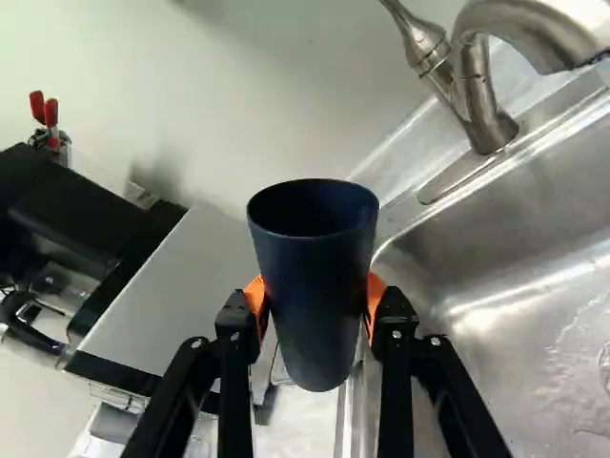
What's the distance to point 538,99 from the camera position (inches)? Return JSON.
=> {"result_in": 12.2}
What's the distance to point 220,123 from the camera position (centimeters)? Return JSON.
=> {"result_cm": 47.1}
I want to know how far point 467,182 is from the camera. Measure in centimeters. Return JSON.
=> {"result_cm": 33.6}
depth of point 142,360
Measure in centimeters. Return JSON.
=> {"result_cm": 33.1}
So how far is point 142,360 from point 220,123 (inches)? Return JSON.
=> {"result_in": 17.5}
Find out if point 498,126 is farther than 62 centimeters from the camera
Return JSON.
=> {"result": false}
